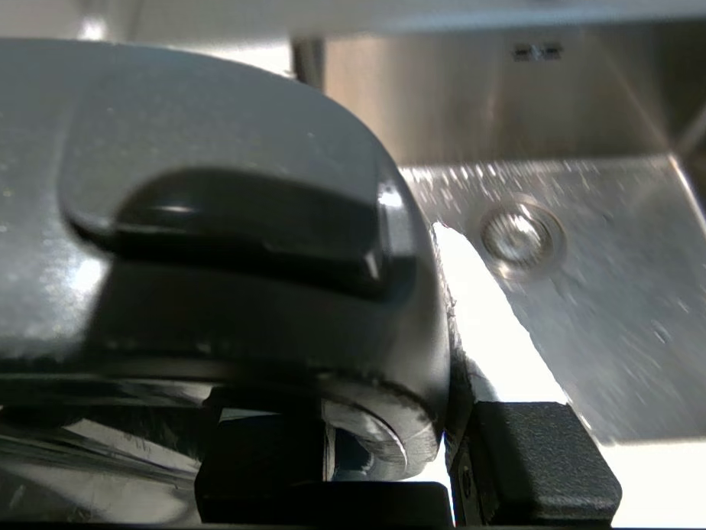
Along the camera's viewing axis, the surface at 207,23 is 0.492 m out.
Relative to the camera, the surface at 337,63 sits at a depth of 0.503 m.
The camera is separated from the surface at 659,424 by 0.527 m.
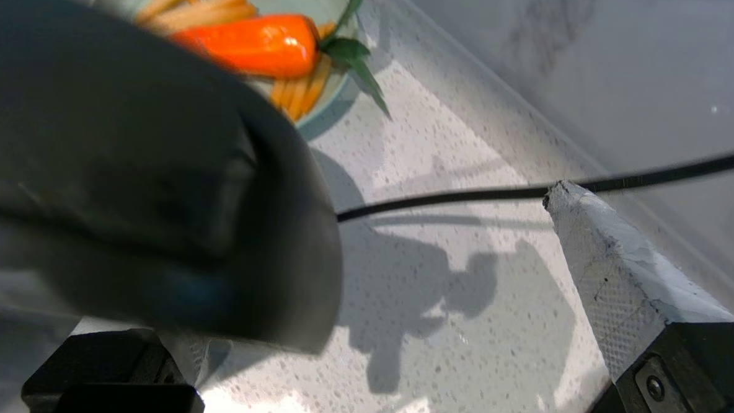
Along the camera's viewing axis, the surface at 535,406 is 0.254 m out.
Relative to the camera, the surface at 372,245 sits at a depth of 0.287 m.
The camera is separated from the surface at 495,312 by 0.274 m.
